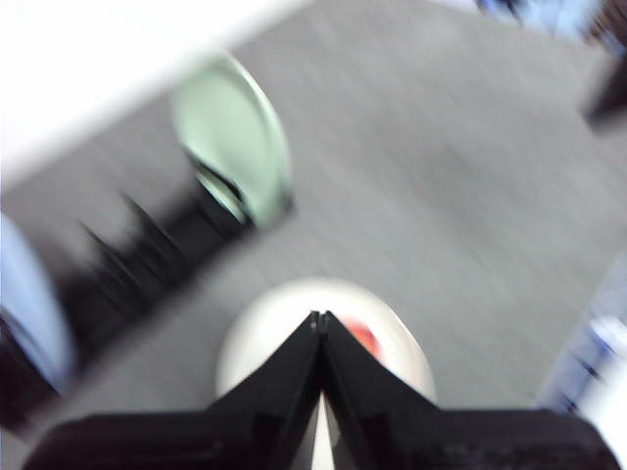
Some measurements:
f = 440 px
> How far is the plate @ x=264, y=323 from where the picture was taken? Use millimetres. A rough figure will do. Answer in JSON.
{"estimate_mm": 487}
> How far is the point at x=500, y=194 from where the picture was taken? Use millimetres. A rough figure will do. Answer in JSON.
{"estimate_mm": 602}
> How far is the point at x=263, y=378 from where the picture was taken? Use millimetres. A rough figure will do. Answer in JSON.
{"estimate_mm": 90}
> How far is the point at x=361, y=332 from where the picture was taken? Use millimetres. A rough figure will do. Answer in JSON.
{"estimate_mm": 489}
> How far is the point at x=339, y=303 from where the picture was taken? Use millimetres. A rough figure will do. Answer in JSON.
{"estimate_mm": 517}
